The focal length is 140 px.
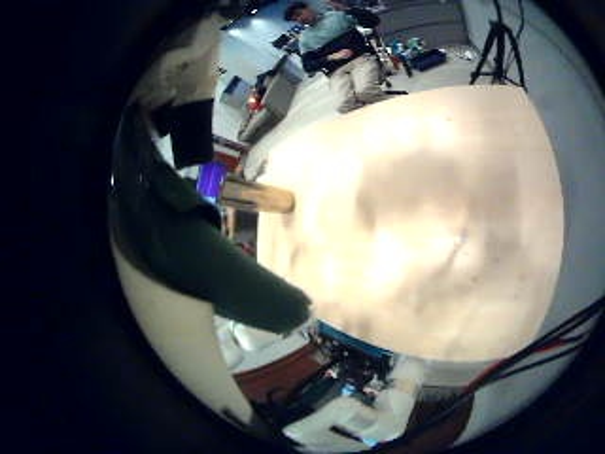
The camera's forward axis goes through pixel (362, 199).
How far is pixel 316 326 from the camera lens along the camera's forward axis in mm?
447

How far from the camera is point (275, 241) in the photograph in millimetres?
588

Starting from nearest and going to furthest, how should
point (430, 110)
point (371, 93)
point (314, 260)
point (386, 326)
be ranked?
point (386, 326)
point (430, 110)
point (314, 260)
point (371, 93)

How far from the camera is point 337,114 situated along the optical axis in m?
1.538

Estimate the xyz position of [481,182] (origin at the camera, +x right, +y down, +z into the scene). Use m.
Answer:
(0.259, -0.038, 0.253)

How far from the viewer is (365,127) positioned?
1.411 ft

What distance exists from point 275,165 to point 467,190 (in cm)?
85.8

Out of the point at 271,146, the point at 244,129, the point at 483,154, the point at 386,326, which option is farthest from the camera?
the point at 244,129

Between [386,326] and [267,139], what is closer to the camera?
[386,326]

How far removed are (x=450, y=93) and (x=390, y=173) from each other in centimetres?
30.4

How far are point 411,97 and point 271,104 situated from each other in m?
2.691

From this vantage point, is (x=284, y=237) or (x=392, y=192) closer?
(x=392, y=192)

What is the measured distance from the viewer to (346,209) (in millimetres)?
414

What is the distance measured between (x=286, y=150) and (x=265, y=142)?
8.572 ft

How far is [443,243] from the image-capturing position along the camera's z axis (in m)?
0.276

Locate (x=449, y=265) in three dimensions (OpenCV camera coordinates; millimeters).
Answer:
(186, 143, 261)

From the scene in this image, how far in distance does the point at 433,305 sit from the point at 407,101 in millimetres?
558

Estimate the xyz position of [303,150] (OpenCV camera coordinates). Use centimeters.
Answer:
(-26.5, -21.9, 58.0)

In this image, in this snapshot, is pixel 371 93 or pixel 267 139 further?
pixel 267 139

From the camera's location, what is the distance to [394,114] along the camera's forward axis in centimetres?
38.6

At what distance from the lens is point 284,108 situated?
214.9cm

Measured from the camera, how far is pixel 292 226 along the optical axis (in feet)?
1.752

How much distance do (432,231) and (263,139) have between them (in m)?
3.575
